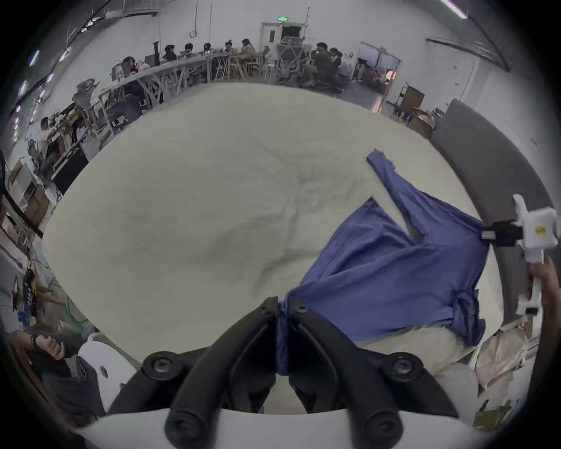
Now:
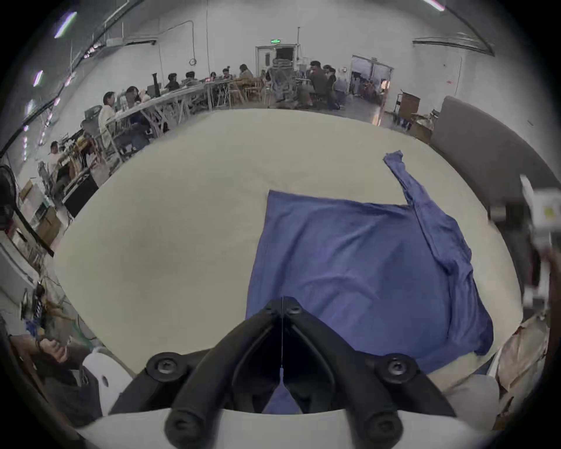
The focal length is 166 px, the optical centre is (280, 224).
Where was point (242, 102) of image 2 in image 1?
[241, 76]
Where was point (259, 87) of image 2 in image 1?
[260, 62]
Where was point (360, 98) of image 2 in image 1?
[362, 85]
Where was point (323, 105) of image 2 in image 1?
[325, 87]
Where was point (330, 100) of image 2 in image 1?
[333, 83]
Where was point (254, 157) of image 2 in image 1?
[254, 135]
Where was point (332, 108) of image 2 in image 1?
[334, 91]
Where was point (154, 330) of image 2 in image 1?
[152, 315]
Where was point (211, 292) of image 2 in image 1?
[210, 275]
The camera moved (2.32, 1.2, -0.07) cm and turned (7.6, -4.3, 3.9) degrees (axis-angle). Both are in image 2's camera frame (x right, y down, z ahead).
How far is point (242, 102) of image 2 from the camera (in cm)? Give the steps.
Same point in image 1: (241, 76)
Lens distortion: too large to triangulate
Estimated depth ≈ 375.3 cm
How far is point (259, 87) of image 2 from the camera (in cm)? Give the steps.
Same point in image 1: (260, 62)
Lens distortion: too large to triangulate
Estimated depth ≈ 391.3 cm
